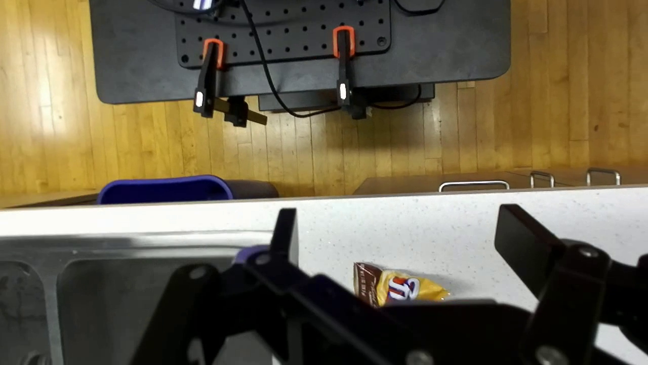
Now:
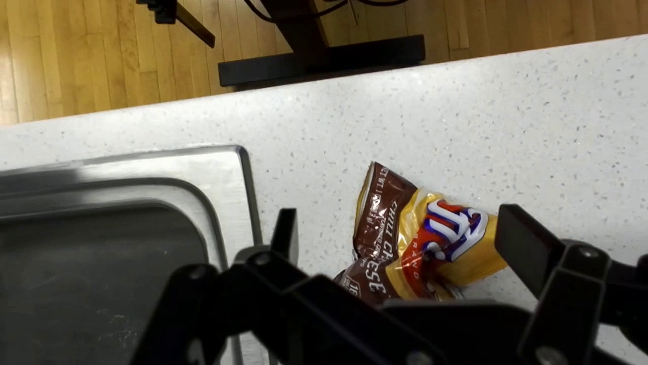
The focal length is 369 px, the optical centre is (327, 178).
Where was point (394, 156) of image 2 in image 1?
[380, 246]
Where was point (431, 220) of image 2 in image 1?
[390, 292]
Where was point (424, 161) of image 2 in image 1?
[397, 251]
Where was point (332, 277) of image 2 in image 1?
hidden
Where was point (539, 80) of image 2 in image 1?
[465, 212]
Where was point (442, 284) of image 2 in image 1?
hidden
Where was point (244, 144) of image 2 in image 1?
hidden
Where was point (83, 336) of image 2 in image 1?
hidden
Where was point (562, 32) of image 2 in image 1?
[558, 78]
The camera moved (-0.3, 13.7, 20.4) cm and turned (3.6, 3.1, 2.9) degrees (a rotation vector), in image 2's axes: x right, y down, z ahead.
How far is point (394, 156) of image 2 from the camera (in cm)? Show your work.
Same point in image 1: (380, 246)
Lens distortion: small
Corrected for the turn = (380, 246) rotated by (-3.6, -3.1, -2.9) degrees = (364, 267)
Parallax in y = 267 - 156 = 111 px
Pixels from centre = 267 - 178 = 89 px
Depth = (focal length * move down - pixels from centre * move ahead) / parallax = (369 * 13.7 - 89 * 20.4) / 111 = (5055.3 - 1815.6) / 111 = 3239.7 / 111 = 29.2 cm
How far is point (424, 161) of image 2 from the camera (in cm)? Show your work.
Same point in image 1: (397, 251)
Lens distortion: small
Corrected for the turn = (397, 251) rotated by (-3.6, -3.1, -2.9) degrees = (382, 271)
Parallax in y = 271 - 161 = 110 px
Pixels from centre = 271 - 178 = 93 px
Depth = (focal length * move down - pixels from centre * move ahead) / parallax = (369 * 13.7 - 93 * 20.4) / 110 = (5055.3 - 1897.2) / 110 = 3158.1 / 110 = 28.7 cm
